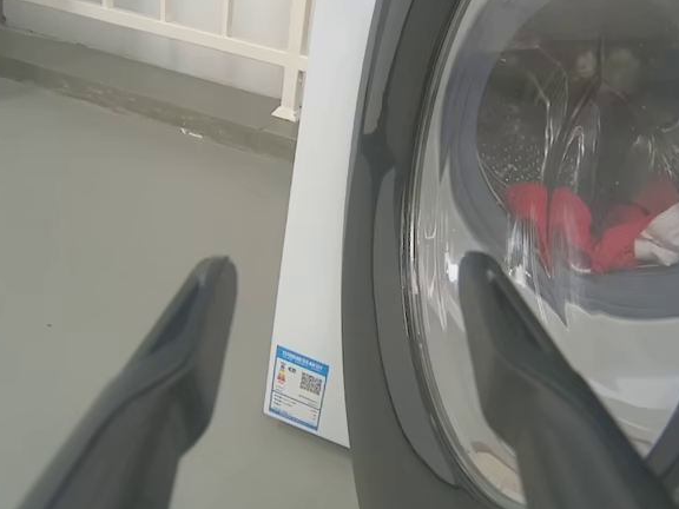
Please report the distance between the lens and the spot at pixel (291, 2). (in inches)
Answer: 42.6 inches
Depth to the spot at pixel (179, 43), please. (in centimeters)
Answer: 131.8 centimeters
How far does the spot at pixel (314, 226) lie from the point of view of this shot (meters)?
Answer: 0.573 meters
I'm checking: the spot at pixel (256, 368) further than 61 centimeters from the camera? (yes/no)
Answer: yes
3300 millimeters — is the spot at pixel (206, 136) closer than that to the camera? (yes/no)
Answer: yes
